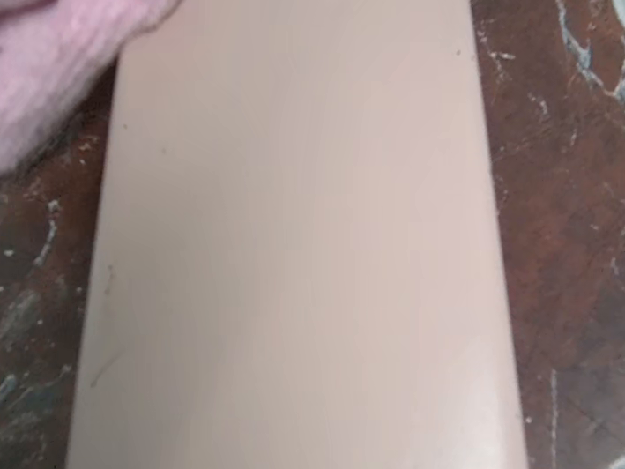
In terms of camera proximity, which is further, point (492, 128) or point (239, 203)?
point (492, 128)

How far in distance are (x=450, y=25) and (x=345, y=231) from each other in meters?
0.043

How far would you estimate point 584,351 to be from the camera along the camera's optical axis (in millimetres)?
122

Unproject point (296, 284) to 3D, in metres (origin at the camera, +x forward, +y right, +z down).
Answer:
(0.093, -0.003, 0.007)

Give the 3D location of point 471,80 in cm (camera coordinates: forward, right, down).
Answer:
(10.6, 2.8, -2.5)

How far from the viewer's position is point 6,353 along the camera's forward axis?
133mm

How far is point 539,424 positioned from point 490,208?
1.81 inches

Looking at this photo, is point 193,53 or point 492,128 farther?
point 492,128

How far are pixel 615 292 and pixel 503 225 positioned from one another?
0.084ft

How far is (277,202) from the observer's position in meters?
0.098

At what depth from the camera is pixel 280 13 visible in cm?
11.0

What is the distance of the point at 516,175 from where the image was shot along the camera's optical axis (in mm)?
137

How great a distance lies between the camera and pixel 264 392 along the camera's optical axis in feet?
0.283

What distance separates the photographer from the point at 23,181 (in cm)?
14.8

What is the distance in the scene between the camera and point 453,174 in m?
0.100

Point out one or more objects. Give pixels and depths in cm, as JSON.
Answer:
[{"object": "case", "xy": [295, 311], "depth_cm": 9.1}]

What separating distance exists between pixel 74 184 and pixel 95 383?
0.074 meters

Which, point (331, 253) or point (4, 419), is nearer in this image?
point (331, 253)
